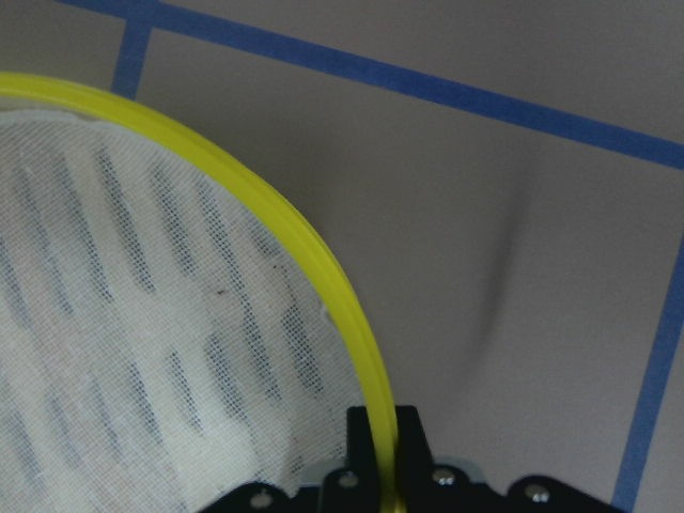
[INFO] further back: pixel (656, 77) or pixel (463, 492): Pixel (656, 77).
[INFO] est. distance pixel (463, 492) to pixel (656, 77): 7.0 in.
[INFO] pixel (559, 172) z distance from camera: 7.7 in.
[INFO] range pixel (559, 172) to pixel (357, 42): 3.7 in.
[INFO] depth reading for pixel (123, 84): 7.5 in.
